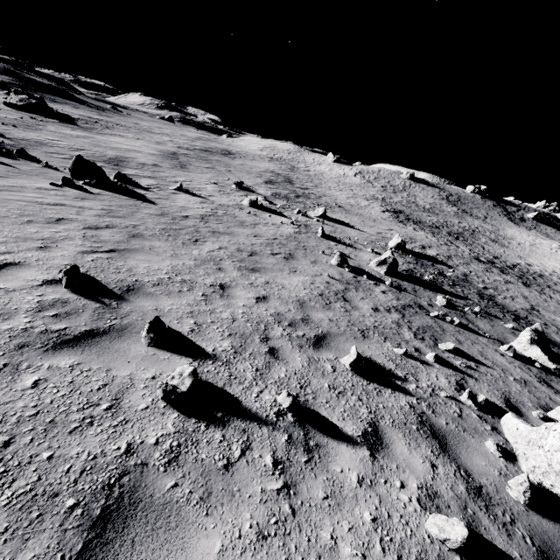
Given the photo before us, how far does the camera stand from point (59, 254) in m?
6.27

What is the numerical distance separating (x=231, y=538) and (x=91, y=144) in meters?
36.5

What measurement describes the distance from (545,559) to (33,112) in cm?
6165

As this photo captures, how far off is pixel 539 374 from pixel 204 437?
32.9 feet

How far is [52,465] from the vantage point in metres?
2.31

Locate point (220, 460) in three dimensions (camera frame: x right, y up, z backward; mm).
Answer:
(-595, -1792, -2777)

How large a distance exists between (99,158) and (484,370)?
1149 inches

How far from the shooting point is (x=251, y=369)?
431 cm

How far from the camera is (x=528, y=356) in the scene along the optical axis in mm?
9539

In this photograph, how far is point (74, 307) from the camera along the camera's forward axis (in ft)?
14.8

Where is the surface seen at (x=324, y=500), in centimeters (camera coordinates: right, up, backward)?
(43, -213, -270)

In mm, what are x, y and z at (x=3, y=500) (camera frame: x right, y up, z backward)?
(-2001, -1590, -2023)

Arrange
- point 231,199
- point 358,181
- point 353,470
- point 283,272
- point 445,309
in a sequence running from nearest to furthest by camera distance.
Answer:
point 353,470
point 283,272
point 445,309
point 231,199
point 358,181

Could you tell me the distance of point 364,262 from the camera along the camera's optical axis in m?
15.5

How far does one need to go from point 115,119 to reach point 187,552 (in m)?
85.2

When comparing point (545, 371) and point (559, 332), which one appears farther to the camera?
point (559, 332)

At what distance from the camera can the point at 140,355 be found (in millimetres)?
3889

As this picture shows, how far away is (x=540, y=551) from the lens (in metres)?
2.87

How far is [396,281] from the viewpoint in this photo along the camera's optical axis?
1404 centimetres

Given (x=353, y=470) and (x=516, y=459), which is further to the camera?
(x=516, y=459)

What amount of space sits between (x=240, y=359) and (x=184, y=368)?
1.12 m

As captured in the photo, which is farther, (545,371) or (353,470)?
(545,371)

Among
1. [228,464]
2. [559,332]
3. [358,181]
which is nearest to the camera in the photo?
[228,464]
